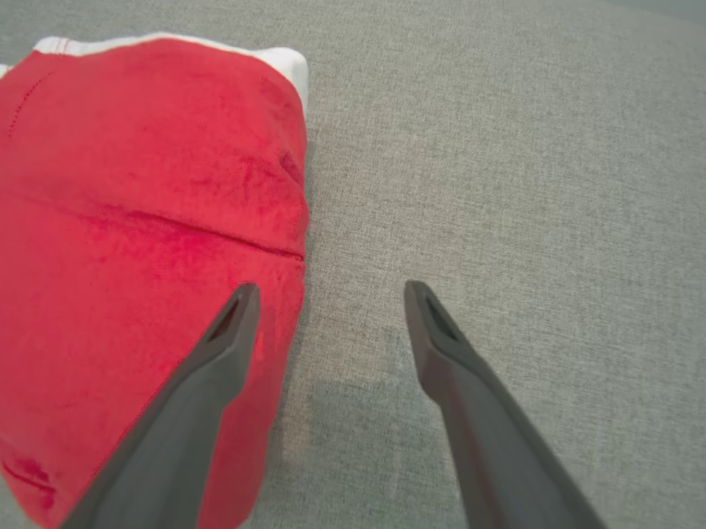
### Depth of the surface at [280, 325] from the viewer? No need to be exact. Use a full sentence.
The camera depth at the surface at [280, 325] is 0.12 m.

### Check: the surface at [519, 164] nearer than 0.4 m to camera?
yes

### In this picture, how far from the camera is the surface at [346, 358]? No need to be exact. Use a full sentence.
The camera sees the surface at [346, 358] at a depth of 0.16 m.

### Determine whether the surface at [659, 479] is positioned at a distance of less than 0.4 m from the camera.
yes

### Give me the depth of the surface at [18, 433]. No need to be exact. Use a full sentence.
The surface at [18, 433] appears at a camera distance of 0.10 m.

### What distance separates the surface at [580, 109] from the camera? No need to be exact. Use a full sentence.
The z-distance from the camera to the surface at [580, 109] is 0.21 m.

